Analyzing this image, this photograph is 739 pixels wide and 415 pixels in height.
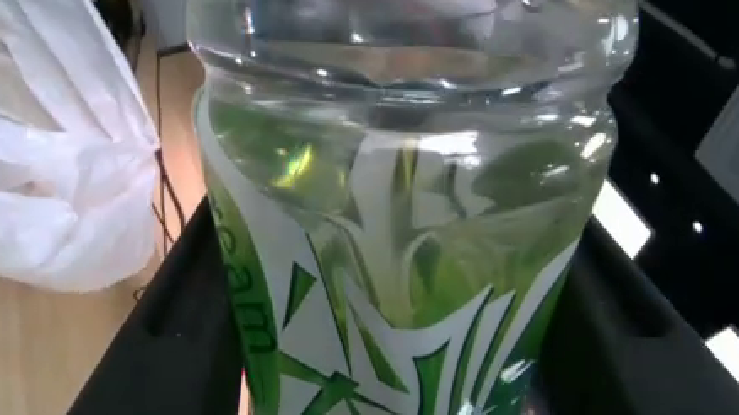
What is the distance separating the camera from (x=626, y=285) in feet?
0.30

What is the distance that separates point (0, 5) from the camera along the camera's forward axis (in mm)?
431

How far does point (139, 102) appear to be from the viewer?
46.5 centimetres

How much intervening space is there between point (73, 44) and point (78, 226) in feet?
0.71

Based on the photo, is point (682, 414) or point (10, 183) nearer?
point (682, 414)

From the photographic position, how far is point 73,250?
30.0 centimetres

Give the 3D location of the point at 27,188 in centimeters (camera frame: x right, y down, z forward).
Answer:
(-21.1, -1.2, 33.0)

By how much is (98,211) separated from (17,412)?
126 mm

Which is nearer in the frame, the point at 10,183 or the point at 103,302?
the point at 10,183

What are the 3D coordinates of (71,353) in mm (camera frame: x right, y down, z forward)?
(-202, 99, 365)

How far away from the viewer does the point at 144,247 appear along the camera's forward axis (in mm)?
382

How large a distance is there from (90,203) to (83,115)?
0.14m

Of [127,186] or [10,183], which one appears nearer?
[10,183]

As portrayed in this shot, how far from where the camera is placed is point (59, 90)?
0.46 m

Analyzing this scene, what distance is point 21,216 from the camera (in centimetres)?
30.2

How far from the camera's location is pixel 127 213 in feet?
1.24

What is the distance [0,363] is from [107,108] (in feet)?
0.79

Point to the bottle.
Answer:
(399, 230)
